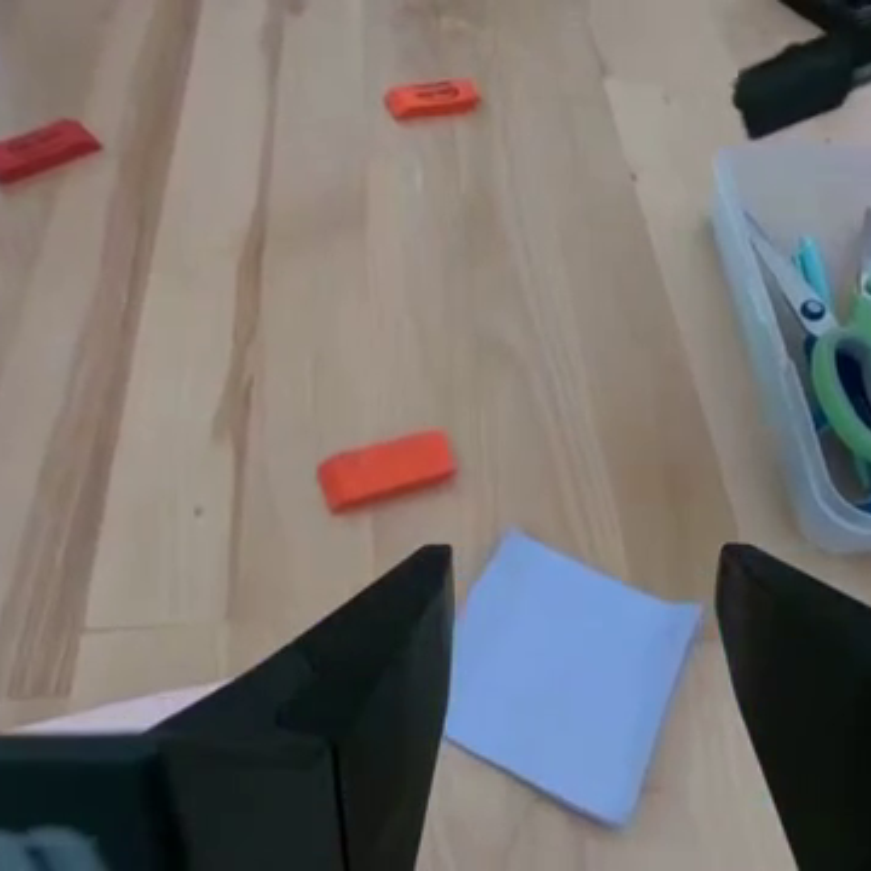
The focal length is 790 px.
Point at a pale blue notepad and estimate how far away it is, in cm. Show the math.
Location: (567, 642)
Edges: (520, 778), (602, 576)
Size in pixels = √((602 - 520)² + (778 - 576)²) = 218 px
Actual size ≈ 7.4 cm
Depth = focal length · actual size / size in pixels = 790 · 7.4 / 218 = 26.8 cm
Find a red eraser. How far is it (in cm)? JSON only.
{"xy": [56, 143], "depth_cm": 36.6}
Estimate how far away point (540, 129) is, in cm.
43.2
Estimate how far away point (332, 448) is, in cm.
30.1
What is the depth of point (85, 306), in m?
0.323
